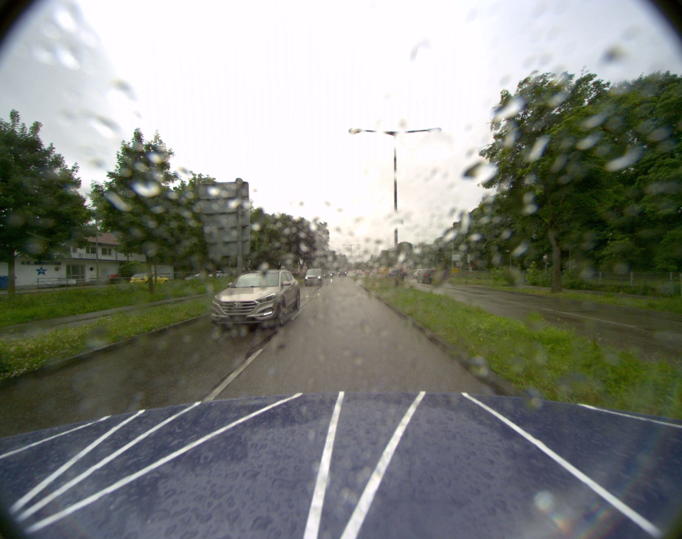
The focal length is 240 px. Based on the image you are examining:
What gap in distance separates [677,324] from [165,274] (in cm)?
5364

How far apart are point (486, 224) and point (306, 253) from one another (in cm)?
3724

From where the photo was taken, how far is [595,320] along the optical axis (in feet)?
26.9

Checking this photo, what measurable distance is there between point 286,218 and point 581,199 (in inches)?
1900

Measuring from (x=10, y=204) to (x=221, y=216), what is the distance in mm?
9737

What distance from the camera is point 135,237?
11.5 m

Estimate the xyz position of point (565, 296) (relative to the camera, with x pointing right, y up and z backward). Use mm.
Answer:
(12145, -1319, -13056)

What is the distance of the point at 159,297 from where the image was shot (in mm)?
13611

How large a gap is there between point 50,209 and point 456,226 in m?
70.4

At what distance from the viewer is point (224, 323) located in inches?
237

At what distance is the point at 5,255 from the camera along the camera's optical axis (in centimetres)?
1241

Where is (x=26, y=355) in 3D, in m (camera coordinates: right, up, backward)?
(-5.49, -1.45, -4.16)

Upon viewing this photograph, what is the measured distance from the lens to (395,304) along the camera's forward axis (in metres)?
9.19

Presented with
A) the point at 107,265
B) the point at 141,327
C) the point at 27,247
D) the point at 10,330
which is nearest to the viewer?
the point at 141,327

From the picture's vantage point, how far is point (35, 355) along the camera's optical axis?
13.4ft

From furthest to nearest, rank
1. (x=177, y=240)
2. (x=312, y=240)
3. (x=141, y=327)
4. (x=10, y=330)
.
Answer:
1. (x=312, y=240)
2. (x=177, y=240)
3. (x=10, y=330)
4. (x=141, y=327)

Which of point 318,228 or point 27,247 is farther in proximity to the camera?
point 318,228

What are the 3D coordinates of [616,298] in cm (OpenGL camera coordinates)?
(1331, -126, -1164)

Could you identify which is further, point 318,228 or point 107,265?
point 318,228

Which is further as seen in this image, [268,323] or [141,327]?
[141,327]

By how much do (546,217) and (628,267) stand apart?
19.8 metres

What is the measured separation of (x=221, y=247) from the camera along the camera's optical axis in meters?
14.3

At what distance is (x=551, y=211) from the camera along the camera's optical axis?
13.9 m
